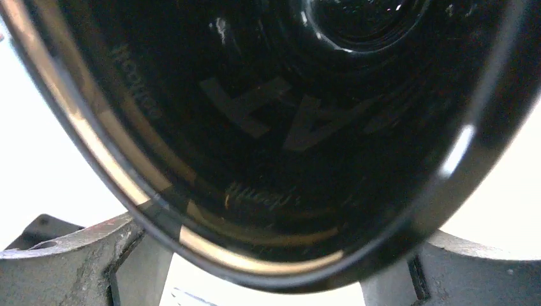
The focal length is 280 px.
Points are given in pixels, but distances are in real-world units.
How far do you reckon pixel <111, 282> is from pixel <35, 143>? No need to be exact.
Answer:
Around 70 cm, point to point.
How far do you reckon pixel <430, 278> is from pixel <20, 142>? No need to be exact.
Answer:
Around 76 cm, point to point.
How far do you reckon pixel <23, 166> is from pixel <91, 212>? No need to be exact.
Answer:
Around 16 cm, point to point.
I'm trying to tell which is farther from the camera, pixel <20, 142> or pixel <111, 282>.
Answer:
pixel <20, 142>
